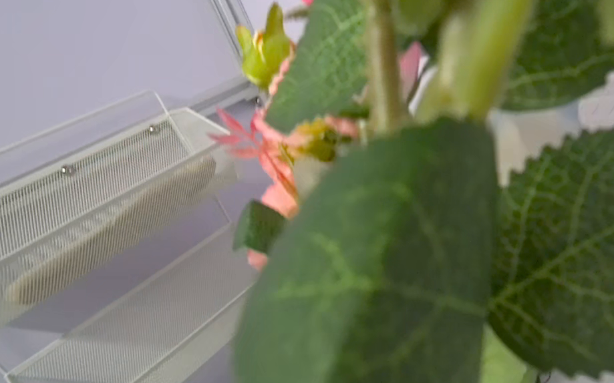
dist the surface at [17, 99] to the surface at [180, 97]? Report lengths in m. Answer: 0.188m
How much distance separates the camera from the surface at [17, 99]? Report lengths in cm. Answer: 65.8cm
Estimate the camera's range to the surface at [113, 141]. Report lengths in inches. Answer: 27.3in
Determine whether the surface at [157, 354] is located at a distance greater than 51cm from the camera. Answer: yes
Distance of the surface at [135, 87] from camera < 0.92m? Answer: yes
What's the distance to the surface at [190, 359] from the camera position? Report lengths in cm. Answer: 60.6cm
